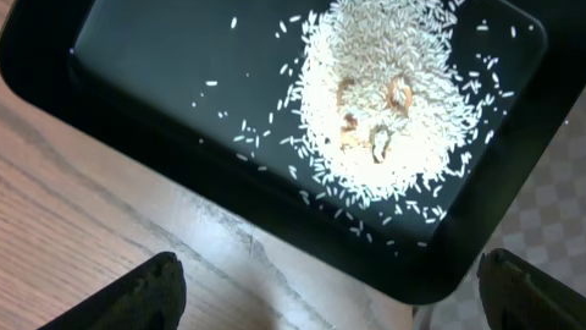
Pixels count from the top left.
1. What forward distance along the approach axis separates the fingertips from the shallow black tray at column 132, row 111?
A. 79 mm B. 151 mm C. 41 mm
B
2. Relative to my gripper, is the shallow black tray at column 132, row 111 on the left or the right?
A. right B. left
B
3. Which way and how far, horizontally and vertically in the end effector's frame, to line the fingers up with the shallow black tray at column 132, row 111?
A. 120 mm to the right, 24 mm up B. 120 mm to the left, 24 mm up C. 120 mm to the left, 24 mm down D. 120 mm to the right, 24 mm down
C
